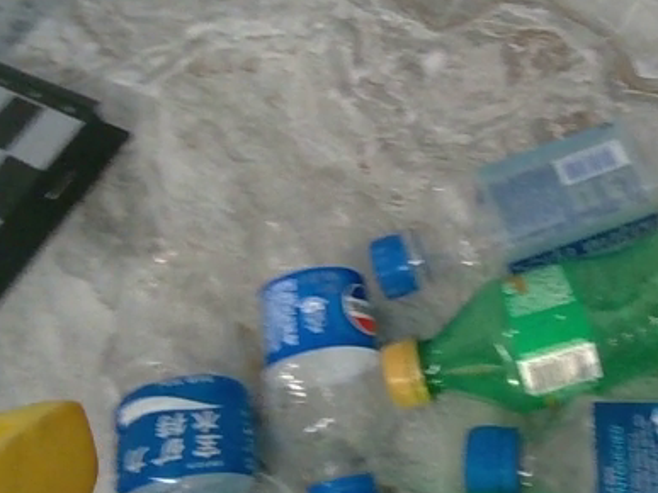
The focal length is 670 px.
With x increasing rightward, is the step dx from the image centre to the green bottle @ (546, 335) positive? yes
After mirroring the image top-to-bottom, which would appear higher, the Pocari Sweat bottle @ (184, 417) or the green bottle @ (546, 335)? the Pocari Sweat bottle
Drawing a vertical line through the Pocari Sweat bottle @ (184, 417), how many of the green bottle @ (546, 335) and the Pocari Sweat bottle @ (184, 417) lie strictly to its right in the picture: one or none? one
Moving your eyes upward from the bottom of the picture, which do you hit first: the Pocari Sweat bottle @ (184, 417) or the green bottle @ (546, 335)? the Pocari Sweat bottle
